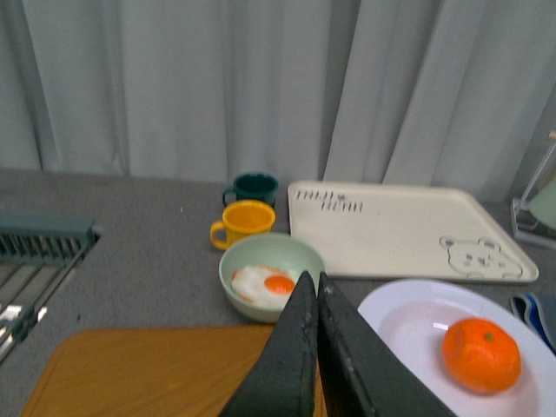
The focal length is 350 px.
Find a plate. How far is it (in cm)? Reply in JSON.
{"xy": [410, 312], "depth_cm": 43.4}
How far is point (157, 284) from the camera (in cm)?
47.2
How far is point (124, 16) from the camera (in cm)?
56.2
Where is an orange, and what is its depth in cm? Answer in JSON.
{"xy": [479, 352], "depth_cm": 34.1}
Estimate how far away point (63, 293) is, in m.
0.451
